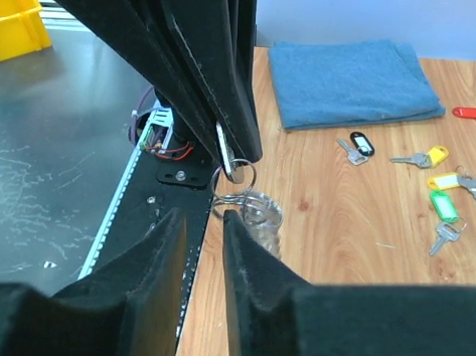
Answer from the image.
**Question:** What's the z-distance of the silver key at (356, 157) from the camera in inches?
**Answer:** 21.4 inches

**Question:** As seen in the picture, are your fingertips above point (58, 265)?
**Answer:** yes

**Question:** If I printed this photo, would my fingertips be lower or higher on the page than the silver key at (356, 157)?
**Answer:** lower

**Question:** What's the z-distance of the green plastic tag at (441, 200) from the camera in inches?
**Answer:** 19.2 inches

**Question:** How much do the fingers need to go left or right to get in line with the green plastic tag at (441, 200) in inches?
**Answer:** 11.1 inches to the right

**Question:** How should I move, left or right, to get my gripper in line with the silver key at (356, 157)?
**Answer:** right

